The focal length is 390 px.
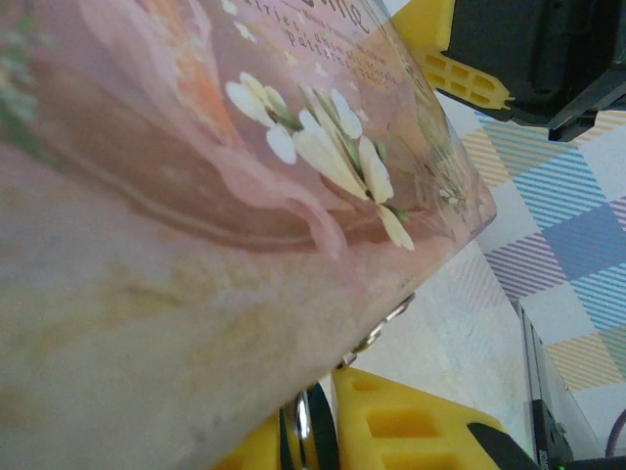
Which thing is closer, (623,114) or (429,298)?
(429,298)

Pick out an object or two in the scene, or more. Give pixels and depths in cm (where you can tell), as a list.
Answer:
- small metal clasp (393, 315)
- padlock (307, 427): 6.7 cm

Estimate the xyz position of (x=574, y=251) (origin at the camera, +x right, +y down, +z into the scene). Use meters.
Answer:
(0.384, 0.021, 0.547)

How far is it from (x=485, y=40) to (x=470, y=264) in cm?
34.5

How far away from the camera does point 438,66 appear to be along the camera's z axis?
0.167 metres

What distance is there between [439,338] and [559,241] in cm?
38.5

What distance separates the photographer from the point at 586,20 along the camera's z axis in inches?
5.63

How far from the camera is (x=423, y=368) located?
0.792 ft

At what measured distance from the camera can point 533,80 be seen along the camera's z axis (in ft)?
0.490

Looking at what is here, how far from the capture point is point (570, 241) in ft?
1.790

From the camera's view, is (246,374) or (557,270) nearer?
(246,374)

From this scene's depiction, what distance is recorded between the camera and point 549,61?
0.485 ft

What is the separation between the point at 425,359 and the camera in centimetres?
25.0

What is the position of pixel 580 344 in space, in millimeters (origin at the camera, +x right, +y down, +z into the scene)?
(416, 164, 578)

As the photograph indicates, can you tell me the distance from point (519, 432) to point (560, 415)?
204mm

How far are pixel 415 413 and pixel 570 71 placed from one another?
14.9 cm

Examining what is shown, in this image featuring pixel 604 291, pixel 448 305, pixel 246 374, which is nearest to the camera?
pixel 246 374

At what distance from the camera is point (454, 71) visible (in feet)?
0.541
